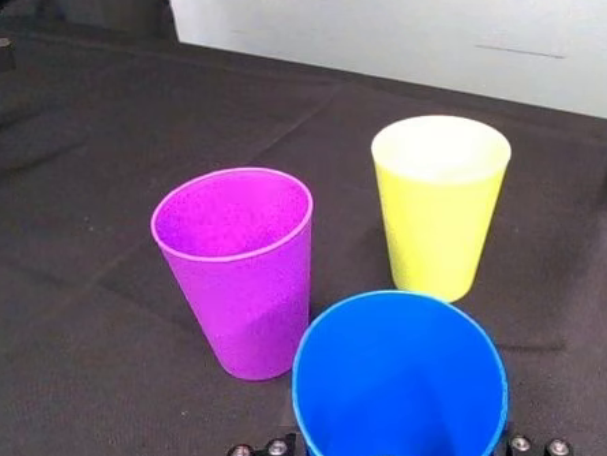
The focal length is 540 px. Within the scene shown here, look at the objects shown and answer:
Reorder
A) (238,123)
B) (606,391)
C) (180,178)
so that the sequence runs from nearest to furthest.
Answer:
1. (606,391)
2. (180,178)
3. (238,123)

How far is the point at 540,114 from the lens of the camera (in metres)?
0.436

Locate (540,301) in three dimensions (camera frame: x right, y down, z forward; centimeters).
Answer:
(12.5, 3.9, 27.1)

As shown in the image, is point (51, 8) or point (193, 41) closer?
point (51, 8)

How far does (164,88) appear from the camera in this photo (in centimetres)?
55.1

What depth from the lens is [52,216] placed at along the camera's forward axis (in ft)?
1.252

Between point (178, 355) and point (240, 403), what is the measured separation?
4.5 centimetres

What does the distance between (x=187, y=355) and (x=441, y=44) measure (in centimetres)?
62.7

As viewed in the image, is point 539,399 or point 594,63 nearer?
point 539,399

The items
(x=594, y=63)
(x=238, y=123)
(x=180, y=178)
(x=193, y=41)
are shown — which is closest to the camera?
(x=180, y=178)

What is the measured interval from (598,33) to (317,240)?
0.510 meters

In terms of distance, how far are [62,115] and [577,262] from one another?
45.6 centimetres

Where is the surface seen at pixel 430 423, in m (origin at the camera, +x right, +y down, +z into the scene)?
(0.044, 0.068, 0.182)

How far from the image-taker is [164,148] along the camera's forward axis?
44.8 centimetres

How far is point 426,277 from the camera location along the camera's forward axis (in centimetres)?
26.3

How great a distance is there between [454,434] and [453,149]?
148 mm

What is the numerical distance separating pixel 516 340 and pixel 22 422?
230 millimetres

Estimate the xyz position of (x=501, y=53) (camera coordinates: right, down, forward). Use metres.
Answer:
(0.266, -0.234, 0.699)

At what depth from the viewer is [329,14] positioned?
0.832 m

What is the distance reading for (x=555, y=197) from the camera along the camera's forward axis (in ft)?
1.126

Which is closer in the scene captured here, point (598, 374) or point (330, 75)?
point (598, 374)

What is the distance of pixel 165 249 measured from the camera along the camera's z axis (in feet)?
0.665

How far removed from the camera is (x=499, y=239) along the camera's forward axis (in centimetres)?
31.5
